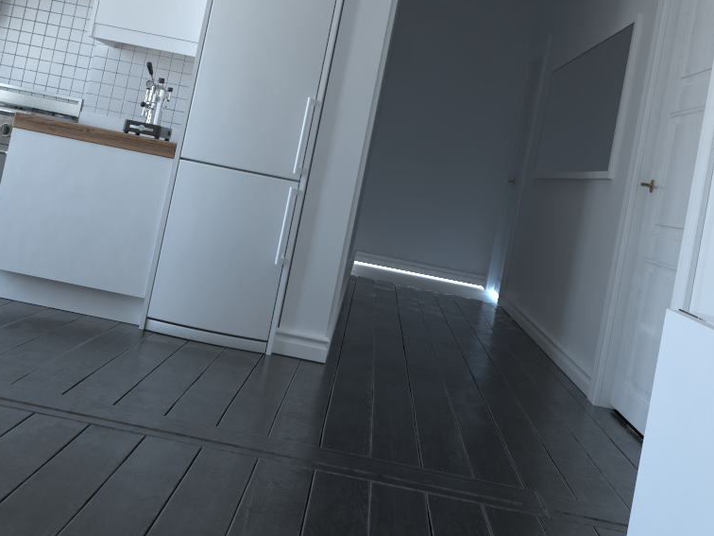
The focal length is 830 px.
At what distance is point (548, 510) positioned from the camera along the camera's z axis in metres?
2.70

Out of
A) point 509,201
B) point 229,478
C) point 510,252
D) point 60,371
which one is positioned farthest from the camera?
point 509,201

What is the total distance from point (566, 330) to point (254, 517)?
330cm

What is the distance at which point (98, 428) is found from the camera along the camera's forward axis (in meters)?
2.64

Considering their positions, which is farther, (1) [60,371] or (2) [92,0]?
(2) [92,0]

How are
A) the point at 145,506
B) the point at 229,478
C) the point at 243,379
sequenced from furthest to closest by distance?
the point at 243,379
the point at 229,478
the point at 145,506

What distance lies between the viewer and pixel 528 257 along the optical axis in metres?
6.69

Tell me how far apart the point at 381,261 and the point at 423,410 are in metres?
5.29

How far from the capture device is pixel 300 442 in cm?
287

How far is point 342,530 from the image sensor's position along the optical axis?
2.27 m

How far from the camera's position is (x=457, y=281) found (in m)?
8.81

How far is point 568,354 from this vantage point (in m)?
4.95

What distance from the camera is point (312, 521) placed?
2289 mm

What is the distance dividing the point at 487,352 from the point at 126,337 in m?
2.28

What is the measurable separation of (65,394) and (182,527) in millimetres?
974

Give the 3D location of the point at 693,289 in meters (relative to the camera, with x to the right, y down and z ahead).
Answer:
(1.32, 0.08, 3.29)

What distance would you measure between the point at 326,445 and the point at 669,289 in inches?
68.8

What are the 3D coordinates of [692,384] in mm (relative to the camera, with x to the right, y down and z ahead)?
(709, 241, 1807)

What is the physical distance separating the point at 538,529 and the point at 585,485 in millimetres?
554

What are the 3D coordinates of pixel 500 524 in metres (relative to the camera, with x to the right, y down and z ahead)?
(0.41, 0.72, 2.53)

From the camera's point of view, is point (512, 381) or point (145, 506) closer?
point (145, 506)

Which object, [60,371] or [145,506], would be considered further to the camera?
[60,371]

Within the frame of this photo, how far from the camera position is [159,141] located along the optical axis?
389 centimetres
